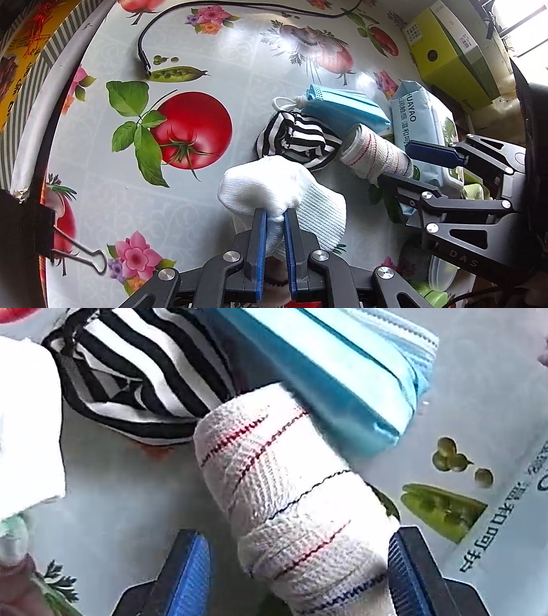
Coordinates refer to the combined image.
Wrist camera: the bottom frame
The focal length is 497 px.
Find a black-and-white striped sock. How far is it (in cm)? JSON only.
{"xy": [134, 358], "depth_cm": 15.2}
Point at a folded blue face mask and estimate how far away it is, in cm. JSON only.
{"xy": [320, 350], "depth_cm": 14.5}
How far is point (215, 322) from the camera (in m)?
0.164
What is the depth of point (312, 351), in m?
0.144
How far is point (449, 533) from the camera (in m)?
0.169
